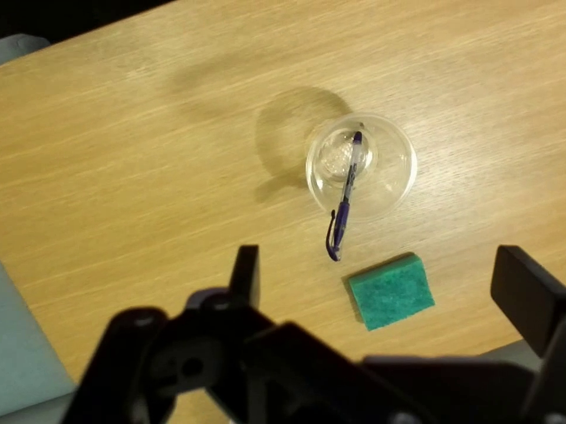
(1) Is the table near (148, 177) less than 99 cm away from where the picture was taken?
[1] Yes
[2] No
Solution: [1]
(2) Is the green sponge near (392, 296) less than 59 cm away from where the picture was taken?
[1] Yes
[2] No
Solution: [1]
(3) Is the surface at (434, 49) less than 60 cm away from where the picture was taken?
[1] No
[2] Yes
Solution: [2]
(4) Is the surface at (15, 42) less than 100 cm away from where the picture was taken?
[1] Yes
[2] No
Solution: [1]
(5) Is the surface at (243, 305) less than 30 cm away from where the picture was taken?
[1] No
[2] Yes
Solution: [2]
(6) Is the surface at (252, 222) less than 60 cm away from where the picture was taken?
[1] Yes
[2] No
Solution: [1]
